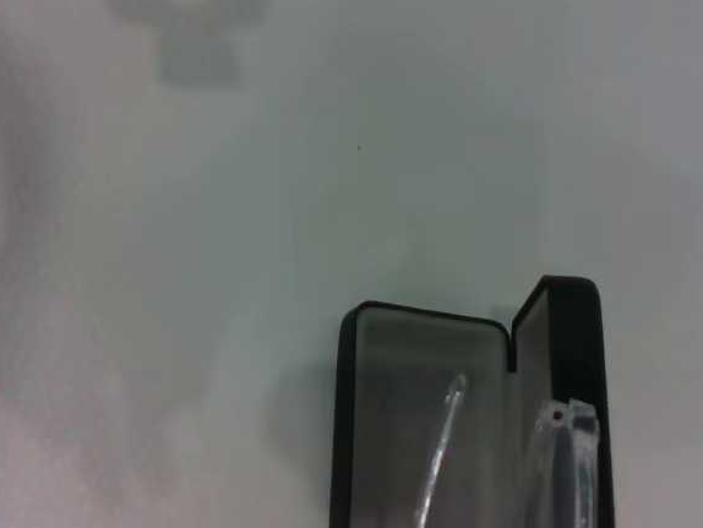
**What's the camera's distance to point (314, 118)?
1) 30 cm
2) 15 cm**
1

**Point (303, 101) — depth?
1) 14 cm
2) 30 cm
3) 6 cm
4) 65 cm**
2

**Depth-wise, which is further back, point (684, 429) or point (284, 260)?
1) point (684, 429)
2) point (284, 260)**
1

